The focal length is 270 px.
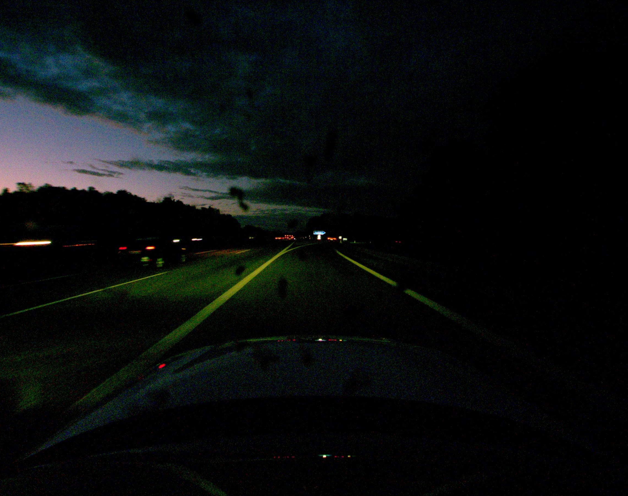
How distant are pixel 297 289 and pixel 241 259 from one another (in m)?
10.3

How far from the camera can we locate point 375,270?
38.0ft

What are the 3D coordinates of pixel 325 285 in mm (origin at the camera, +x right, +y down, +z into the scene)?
(339, 1091, 7954)

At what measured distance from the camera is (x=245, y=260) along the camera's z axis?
51.4 feet

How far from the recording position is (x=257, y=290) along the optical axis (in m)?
7.23

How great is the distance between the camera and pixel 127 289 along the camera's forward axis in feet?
24.4

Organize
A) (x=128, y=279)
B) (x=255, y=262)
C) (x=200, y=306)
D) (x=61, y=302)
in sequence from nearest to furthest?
1. (x=200, y=306)
2. (x=61, y=302)
3. (x=128, y=279)
4. (x=255, y=262)

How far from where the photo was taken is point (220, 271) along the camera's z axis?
11035mm

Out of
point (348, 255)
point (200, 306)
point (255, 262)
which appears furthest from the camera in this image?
point (348, 255)

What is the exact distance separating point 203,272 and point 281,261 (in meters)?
5.08

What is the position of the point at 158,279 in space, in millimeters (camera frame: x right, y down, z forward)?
(-5501, 1091, 9250)

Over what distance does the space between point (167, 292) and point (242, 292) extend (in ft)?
6.90

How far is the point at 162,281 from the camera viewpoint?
885 cm

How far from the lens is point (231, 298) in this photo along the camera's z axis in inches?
252

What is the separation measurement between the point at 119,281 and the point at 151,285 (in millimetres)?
1589

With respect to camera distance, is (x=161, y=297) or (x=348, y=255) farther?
(x=348, y=255)

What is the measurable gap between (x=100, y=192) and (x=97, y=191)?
786 mm

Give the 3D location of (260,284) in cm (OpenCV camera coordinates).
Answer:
(-164, 109, 816)

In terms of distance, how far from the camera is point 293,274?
33.1 ft

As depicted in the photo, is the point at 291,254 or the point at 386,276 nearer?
the point at 386,276

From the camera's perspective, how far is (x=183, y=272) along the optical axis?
1101 cm

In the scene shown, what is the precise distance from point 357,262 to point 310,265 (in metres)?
3.03

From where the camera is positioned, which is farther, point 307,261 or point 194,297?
point 307,261
